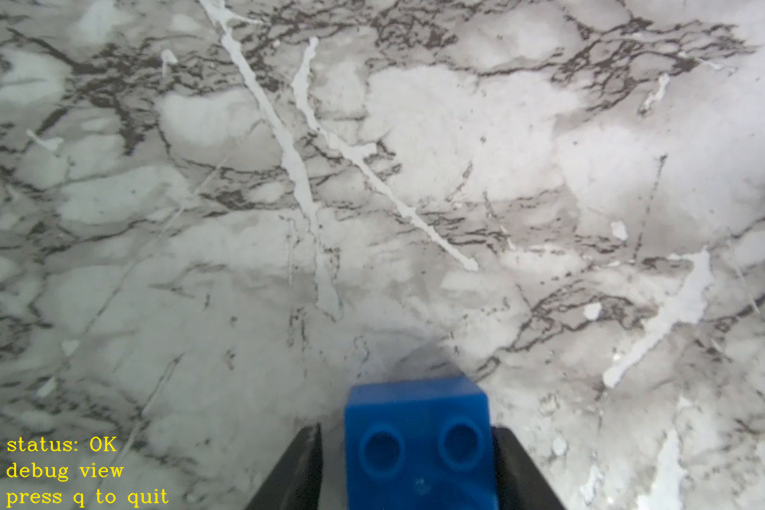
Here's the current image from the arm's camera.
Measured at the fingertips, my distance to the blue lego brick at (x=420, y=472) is 0.02 meters.
